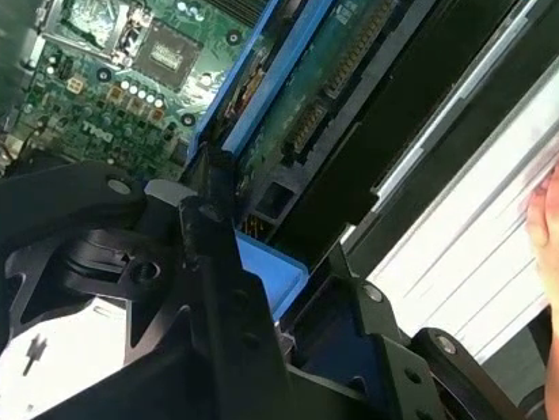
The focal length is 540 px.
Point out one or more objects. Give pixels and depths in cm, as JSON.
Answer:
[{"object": "motherboard", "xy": [122, 45], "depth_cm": 40.1}]

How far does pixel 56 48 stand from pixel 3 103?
0.195 ft

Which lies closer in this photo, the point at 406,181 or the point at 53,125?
the point at 406,181

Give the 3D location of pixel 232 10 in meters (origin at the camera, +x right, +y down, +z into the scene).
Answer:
(-0.034, -0.145, 0.395)

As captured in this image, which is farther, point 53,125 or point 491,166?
point 491,166

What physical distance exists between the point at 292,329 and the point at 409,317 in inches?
18.51

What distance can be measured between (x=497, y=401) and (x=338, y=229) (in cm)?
4.9

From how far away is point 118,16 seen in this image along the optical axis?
39.2cm

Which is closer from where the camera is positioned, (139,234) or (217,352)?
(217,352)

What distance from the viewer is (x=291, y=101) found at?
137mm

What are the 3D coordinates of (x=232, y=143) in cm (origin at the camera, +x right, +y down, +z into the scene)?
(-1.4, -2.0, 16.0)

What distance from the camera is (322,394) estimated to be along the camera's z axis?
87 mm

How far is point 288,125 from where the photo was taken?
129 millimetres

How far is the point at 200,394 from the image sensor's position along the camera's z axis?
7.2cm

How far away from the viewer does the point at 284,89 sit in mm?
146

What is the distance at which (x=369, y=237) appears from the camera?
1.030ft

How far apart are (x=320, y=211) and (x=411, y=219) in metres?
0.193

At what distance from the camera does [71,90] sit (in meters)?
0.406
